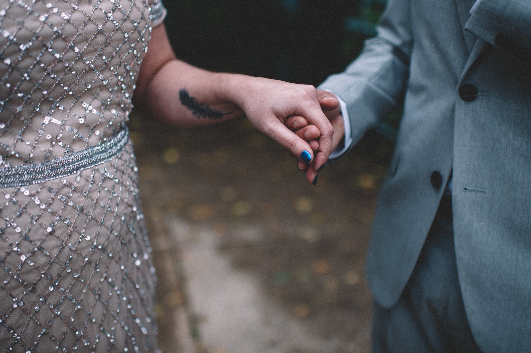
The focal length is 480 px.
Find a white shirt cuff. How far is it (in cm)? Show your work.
Location: (346, 129)
Opposite edges: (336, 94), (342, 154)
Span in the image = sqrt((342 - 336)^2 + (154 - 94)^2) = 60 px
Real span: about 8.3 cm
Distance from the camera = focal length * real span / span in the image = 480 * 8.3 / 60 = 66.4 cm
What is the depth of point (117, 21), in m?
0.521
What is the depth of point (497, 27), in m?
0.506
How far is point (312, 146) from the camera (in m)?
0.566
